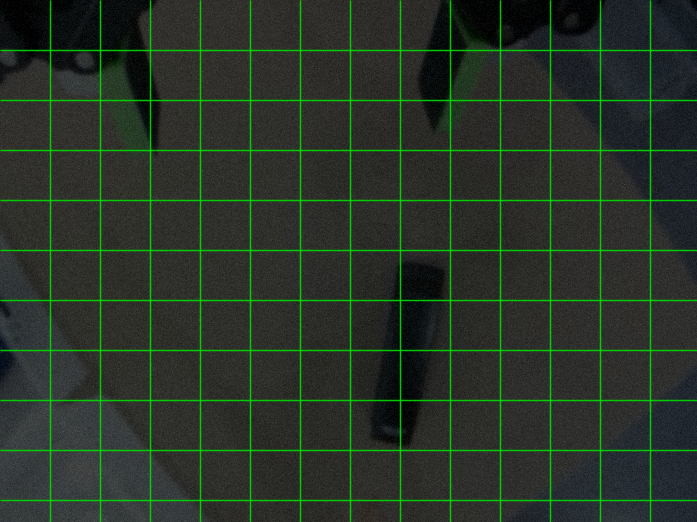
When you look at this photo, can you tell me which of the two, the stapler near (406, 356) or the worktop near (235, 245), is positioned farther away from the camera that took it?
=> the worktop
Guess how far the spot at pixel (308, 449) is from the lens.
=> 35.1 centimetres
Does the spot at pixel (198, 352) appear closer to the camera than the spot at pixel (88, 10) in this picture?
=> no
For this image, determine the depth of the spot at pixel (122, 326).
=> 36.9 centimetres
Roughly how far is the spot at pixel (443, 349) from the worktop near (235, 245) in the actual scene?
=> 16.8 centimetres
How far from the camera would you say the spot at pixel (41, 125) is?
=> 37.3 centimetres
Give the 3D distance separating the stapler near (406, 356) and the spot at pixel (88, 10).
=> 24.6 centimetres
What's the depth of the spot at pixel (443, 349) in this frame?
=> 33.2 centimetres
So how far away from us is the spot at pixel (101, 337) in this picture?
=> 37.3 centimetres
